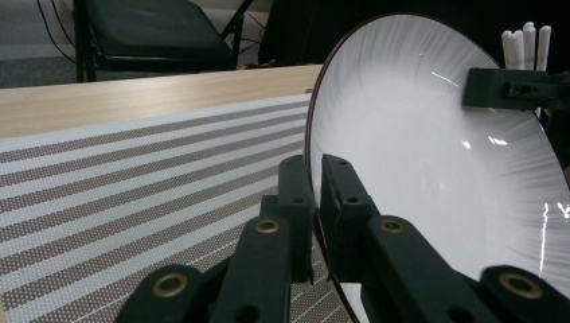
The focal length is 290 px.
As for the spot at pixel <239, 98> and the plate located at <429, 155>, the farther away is the spot at pixel <239, 98>.
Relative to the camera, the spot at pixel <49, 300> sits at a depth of 18 cm.
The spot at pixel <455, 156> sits 19 cm from the camera.
